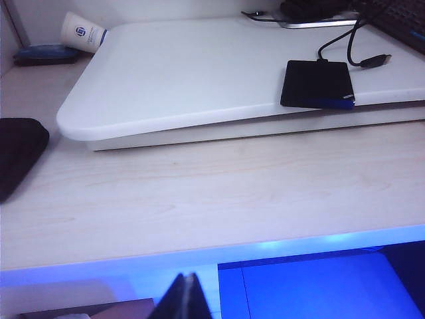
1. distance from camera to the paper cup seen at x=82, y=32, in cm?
61.7cm.
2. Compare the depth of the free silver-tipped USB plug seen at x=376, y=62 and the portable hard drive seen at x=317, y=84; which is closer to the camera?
The portable hard drive.
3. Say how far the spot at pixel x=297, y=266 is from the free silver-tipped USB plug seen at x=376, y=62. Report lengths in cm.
83.5cm.
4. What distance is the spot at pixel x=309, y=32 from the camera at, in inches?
21.8in.
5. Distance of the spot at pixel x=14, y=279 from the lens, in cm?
25.9cm.
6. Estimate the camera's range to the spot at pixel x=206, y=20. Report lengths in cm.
63.7cm.
